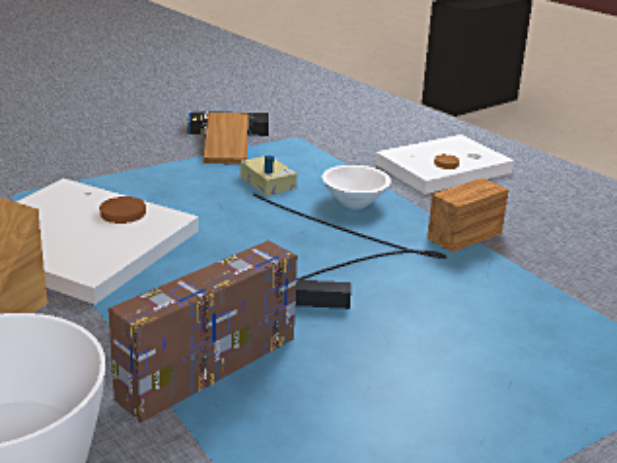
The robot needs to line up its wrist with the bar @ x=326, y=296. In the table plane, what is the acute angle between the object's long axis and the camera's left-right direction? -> around 2 degrees
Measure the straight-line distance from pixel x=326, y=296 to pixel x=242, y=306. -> around 14 cm
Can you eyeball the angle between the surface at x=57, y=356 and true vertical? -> around 12 degrees
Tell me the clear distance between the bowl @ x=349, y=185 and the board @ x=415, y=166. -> around 6 cm
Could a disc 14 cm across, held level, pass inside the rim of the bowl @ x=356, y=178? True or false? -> false
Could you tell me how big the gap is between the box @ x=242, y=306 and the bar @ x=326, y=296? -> around 4 cm
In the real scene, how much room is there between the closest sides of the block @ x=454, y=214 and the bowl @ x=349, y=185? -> around 8 cm
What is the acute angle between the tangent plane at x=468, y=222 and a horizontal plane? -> around 90 degrees
